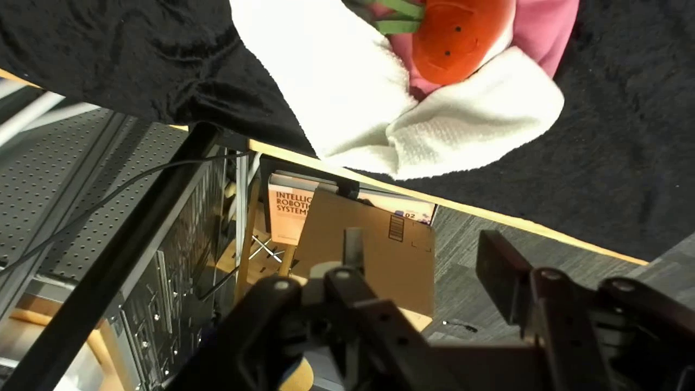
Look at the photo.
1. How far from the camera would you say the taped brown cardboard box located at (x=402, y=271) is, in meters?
0.927
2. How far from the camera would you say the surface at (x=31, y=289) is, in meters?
0.858
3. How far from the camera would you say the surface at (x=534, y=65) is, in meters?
0.307
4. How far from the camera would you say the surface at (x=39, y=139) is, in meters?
1.107
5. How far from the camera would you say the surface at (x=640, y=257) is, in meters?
0.522
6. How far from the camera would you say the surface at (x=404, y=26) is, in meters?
0.296
